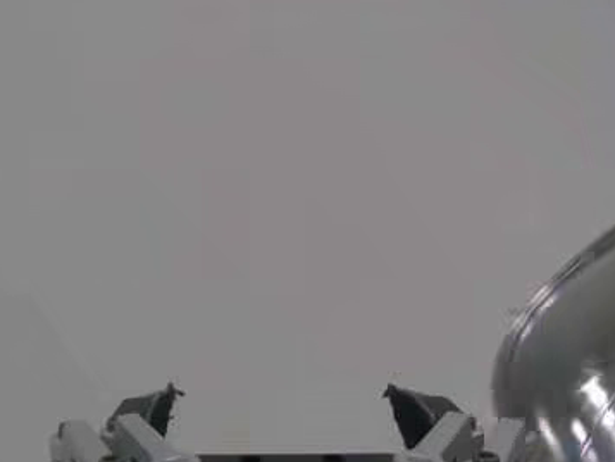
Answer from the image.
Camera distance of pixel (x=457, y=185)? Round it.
I'd estimate 0.55 meters.
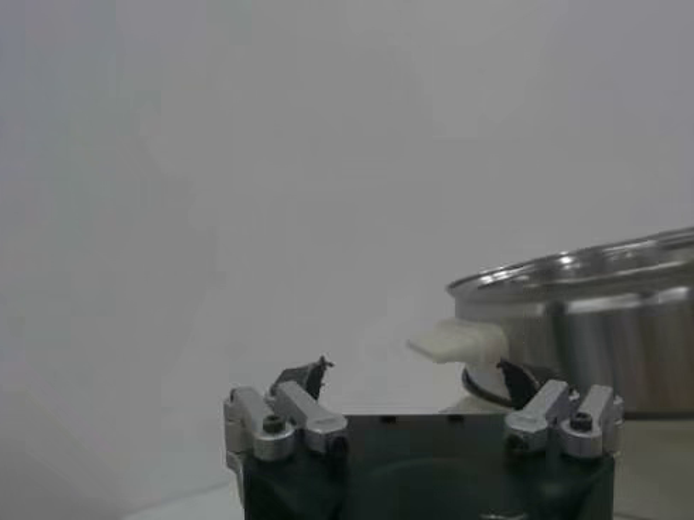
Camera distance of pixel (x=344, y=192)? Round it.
I'd estimate 0.65 meters.
